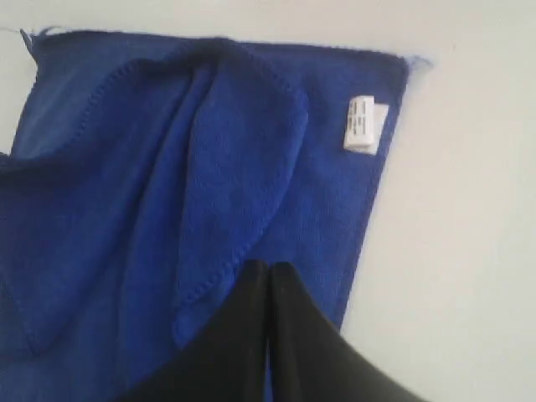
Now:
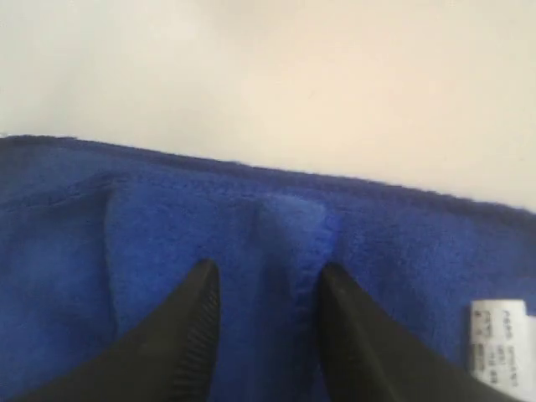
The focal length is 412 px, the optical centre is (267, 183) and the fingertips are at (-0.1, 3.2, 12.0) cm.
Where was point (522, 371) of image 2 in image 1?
[367, 127]
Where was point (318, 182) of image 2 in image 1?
[279, 48]
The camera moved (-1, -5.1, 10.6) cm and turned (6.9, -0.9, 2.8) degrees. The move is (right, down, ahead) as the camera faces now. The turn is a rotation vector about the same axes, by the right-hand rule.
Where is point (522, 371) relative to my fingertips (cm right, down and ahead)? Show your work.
Match in image 1: (367, 127)
Lens distortion: small
Without the rotation = (367, 127) rotated by (-6.9, 0.9, -2.8) degrees = (371, 172)
Shift in y = 172 - 371 = -199 px
Pixels from centre = 172 - 183 = -11 px
Depth = (focal length * move down - pixels from centre * move ahead) / shift = (412 * (-5.1) - (-11) * 10.6) / (-199) = (-2101.2 - (-116.6)) / (-199) = -1984.6 / (-199) = 10.0 cm
Right of the camera = (x - centre x) * depth / focal length = (522 - 267) * 10.0 / 412 = 6.2 cm
Down from the camera = (y - centre y) * depth / focal length = (371 - 183) * 10.0 / 412 = 4.6 cm
From the fingertips = (right, down, depth) - fingertips = (6.2, 4.6, 10.0) - (-0.1, 3.2, 12.0) = (6.3, 1.4, -2.0) cm
Between the fingers? no
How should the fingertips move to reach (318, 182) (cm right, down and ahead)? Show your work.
Match in image 1: (279, 48)
Lens distortion: small
Without the rotation = (279, 48) rotated by (-6.9, 0.9, -2.8) degrees = (280, 100)
Shift in y = 100 - 182 = -82 px
Pixels from centre = 100 - 183 = -83 px
Depth = (focal length * move down - pixels from centre * move ahead) / shift = (412 * (-5.1) - (-83) * 10.6) / (-82) = (-2101.2 - (-879.8)) / (-82) = -1221.4 / (-82) = 14.9 cm
Right of the camera = (x - centre x) * depth / focal length = (318 - 267) * 14.9 / 412 = 1.8 cm
Down from the camera = (y - centre y) * depth / focal length = (182 - 183) * 14.9 / 412 = 0.0 cm
From the fingertips = (right, down, depth) - fingertips = (1.8, 0.0, 14.9) - (-0.1, 3.2, 12.0) = (1.9, -3.2, 2.9) cm
Between the fingers? no
